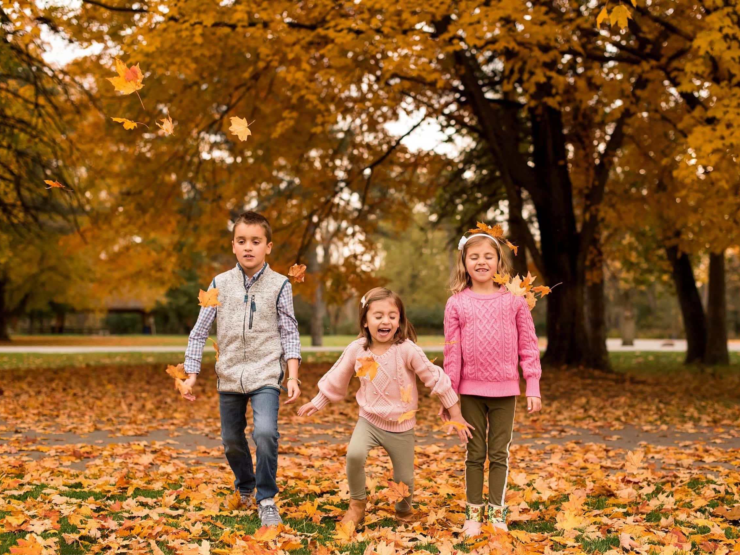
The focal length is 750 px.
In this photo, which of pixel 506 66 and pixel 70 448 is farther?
pixel 506 66

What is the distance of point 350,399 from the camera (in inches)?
473

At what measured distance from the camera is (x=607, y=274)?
144 feet

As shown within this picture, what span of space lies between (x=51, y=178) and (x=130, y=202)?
1.66 meters

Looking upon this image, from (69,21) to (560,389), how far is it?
10.3 m

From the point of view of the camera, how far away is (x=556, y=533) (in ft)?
13.3

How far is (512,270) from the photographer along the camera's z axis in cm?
446

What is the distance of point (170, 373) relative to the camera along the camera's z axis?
165 inches

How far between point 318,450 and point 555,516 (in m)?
3.03

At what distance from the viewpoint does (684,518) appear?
4295 millimetres

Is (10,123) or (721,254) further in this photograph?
(721,254)

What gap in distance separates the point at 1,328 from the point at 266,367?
36.4 metres

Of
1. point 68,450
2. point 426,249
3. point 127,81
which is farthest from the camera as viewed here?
point 426,249

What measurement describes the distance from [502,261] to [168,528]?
229 centimetres

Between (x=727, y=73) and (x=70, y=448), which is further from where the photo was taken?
(x=727, y=73)

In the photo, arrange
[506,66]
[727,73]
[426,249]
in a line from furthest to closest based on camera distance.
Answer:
[426,249], [506,66], [727,73]

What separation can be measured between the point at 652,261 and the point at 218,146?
13.0m

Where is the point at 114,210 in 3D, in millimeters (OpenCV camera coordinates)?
(-5035, -1329, 14956)

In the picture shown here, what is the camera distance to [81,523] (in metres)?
4.03

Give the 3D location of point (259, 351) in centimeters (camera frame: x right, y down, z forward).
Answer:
(-63, 42, 430)

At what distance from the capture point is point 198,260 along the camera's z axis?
35807 mm

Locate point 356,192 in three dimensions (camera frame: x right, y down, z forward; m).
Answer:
(-0.33, -2.05, 18.32)

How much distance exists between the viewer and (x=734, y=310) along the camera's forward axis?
50994 millimetres
